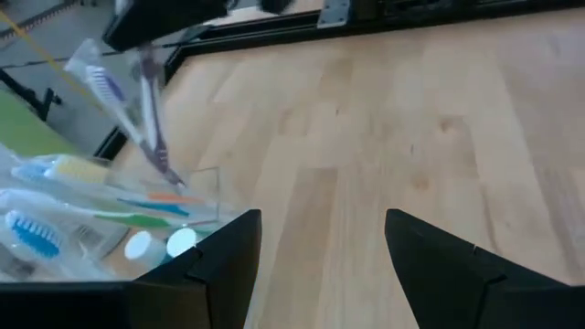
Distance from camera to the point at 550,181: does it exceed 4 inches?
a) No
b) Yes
b
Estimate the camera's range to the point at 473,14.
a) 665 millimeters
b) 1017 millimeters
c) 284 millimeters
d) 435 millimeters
d
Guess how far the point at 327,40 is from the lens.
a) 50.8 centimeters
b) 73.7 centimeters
a
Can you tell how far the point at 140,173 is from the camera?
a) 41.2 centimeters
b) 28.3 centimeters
a
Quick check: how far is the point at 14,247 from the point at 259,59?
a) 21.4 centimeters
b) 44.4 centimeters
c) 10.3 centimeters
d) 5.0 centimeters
b
